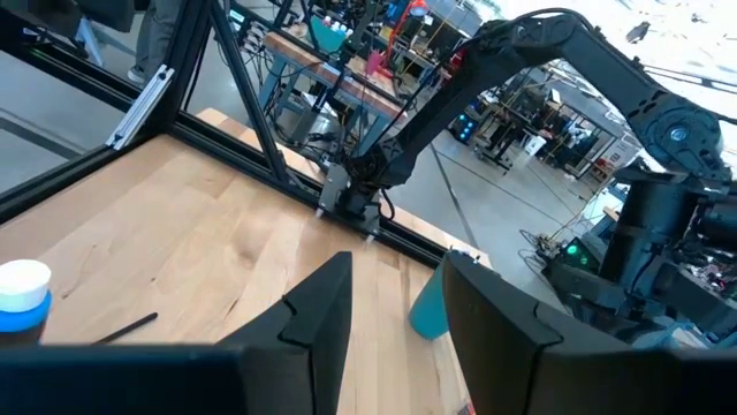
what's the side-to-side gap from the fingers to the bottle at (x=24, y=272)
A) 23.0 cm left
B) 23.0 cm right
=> A) 23.0 cm left
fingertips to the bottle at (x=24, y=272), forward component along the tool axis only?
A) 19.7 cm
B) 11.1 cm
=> B) 11.1 cm
